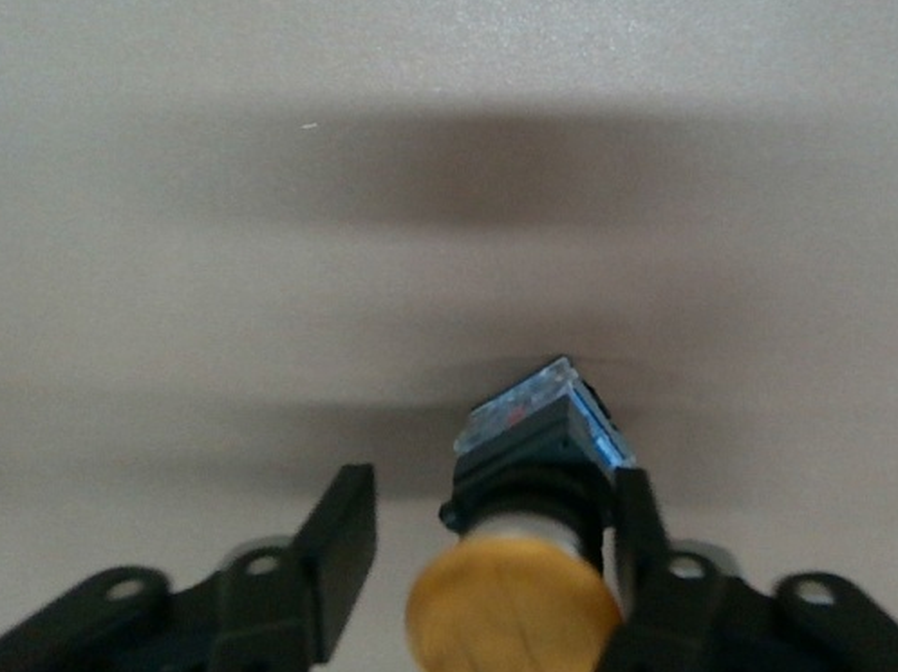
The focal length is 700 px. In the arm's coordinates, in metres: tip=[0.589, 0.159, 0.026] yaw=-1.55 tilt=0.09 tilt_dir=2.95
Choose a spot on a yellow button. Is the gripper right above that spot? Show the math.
Yellow button: pixel (514, 611)
Spot straight below the gripper: (498, 506)
Offset right in the image ≈ 0.006 m
Offset up in the image ≈ 0.011 m, ignoring height (the point only appears below the landing spot because of the viewpoint)
Image right, in the arm's axes = (cos(yaw), sin(yaw)) = (cos(-1.55), sin(-1.55)) = (0.021, -1.000)
Image up, in the arm's axes = (-sin(yaw), cos(yaw)) = (1.000, 0.021)
Move = offset right × image right + offset up × image up = 0.006 × (0.021, -1.000) + 0.011 × (1.000, 0.021) = (0.011, -0.006) m
Target = tip + move = (0.589, 0.159) + (0.011, -0.006) = (0.600, 0.153) m
Distance to move = √(0.011² + (-0.006)²) = 0.013 m
Lined up (within 0.02 m)? 0.013 < 0.02, so yes
